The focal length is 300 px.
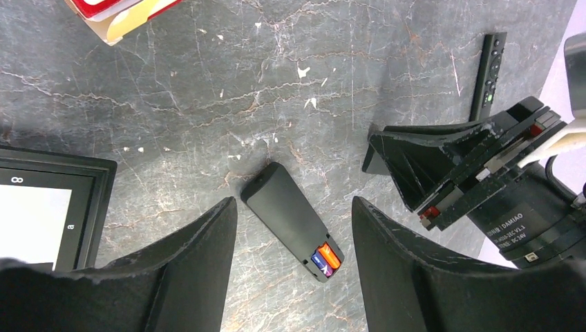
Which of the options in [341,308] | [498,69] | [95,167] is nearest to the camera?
[95,167]

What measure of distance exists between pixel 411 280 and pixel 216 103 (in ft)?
0.49

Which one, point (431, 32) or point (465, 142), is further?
point (431, 32)

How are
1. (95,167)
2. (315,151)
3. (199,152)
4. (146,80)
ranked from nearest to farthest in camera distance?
(95,167), (146,80), (199,152), (315,151)

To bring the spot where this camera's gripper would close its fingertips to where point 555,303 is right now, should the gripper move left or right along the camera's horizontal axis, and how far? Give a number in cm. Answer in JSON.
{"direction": "right", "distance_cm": 3.3}

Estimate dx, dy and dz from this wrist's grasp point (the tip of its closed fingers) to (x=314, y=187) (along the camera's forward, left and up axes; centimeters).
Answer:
(10.9, -1.7, 0.1)

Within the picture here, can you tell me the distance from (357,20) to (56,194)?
0.22m

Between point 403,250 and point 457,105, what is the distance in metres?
0.35

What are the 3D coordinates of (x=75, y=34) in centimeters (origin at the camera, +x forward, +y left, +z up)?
(13.1, 9.8, 5.9)

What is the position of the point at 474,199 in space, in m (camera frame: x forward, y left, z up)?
(0.187, -0.111, -0.020)

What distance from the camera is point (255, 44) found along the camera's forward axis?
18.4 centimetres

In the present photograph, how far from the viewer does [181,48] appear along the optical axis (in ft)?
0.52

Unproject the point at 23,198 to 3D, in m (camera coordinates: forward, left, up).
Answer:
(0.121, 0.113, -0.013)

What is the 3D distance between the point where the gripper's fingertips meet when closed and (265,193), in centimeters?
6.4

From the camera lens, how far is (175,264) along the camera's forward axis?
0.241 ft

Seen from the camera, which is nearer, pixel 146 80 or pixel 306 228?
pixel 146 80

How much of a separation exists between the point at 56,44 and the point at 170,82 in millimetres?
49

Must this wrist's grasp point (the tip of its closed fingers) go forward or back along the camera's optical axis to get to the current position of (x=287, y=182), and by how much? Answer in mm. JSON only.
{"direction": "forward", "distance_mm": 71}

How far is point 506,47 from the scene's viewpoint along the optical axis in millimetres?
412

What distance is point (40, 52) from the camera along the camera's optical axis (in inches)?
4.95

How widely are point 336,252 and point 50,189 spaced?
0.23 meters

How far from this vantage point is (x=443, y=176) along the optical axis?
22.4 centimetres

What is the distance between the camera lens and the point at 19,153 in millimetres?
116

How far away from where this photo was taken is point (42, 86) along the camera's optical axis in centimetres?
12.9

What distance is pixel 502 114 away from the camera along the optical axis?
0.591ft

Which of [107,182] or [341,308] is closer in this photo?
[107,182]

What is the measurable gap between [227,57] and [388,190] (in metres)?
0.23
